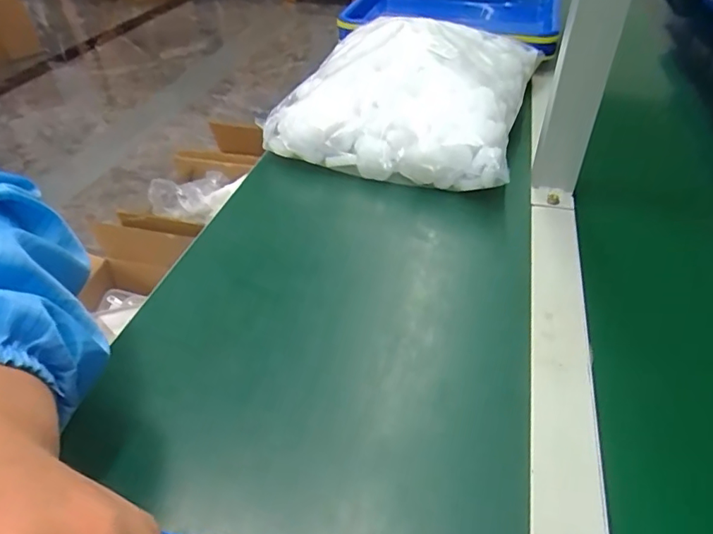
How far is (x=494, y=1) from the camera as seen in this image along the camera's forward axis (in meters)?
0.901

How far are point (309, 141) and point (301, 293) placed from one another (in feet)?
0.584

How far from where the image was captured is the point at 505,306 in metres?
0.388

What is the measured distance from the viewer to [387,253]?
45.5 centimetres

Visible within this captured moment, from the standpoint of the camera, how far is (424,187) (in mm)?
515

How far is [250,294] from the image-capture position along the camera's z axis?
409 millimetres

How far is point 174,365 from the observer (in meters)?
0.355

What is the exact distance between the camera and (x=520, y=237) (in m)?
0.444

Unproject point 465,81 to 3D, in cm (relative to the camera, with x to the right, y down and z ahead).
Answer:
(11.0, -18.7, 50.7)

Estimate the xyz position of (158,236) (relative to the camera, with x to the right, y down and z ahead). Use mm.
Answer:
(-331, -51, 838)

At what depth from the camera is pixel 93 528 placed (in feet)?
0.471

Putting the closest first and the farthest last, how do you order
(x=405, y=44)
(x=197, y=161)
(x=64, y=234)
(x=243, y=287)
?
(x=64, y=234) → (x=243, y=287) → (x=405, y=44) → (x=197, y=161)

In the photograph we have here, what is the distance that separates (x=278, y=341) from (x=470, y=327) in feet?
0.479

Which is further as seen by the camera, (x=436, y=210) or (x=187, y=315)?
(x=436, y=210)

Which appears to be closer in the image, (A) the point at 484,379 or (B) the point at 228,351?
(A) the point at 484,379

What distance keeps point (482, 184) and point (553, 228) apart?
0.253ft

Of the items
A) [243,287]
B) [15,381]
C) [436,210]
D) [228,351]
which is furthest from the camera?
[436,210]

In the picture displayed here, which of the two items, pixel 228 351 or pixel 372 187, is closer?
pixel 228 351

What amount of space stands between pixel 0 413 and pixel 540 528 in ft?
1.069

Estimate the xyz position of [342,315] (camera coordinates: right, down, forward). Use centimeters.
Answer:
(-1.1, 3.8, 39.8)

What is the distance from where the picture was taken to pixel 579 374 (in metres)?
0.342

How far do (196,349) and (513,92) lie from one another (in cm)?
45.0

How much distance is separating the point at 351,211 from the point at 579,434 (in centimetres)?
27.9
